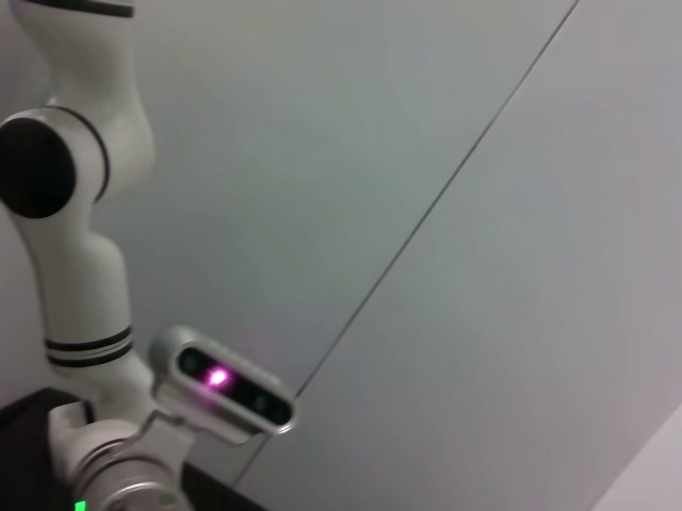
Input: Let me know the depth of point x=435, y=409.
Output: Approx. 79.0 centimeters
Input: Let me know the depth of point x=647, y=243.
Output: Approx. 76.3 centimeters
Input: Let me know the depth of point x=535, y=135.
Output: Approx. 72.7 centimeters
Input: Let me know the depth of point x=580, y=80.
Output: Approx. 71.7 centimeters
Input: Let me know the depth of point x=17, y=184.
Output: Approx. 39.3 centimeters
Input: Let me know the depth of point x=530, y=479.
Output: Approx. 81.7 centimeters
